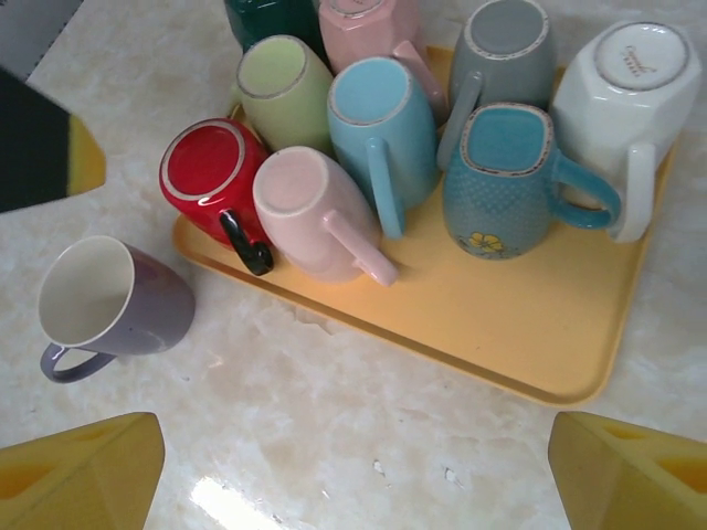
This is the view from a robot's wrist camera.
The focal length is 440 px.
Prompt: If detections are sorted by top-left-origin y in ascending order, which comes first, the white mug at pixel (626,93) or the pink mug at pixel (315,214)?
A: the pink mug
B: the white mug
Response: B

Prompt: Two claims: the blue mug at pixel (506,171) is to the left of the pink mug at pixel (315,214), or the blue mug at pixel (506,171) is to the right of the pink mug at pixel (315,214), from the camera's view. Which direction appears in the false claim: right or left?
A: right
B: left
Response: B

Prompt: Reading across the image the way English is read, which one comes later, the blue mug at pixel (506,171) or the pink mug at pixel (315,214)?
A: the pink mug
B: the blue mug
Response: B

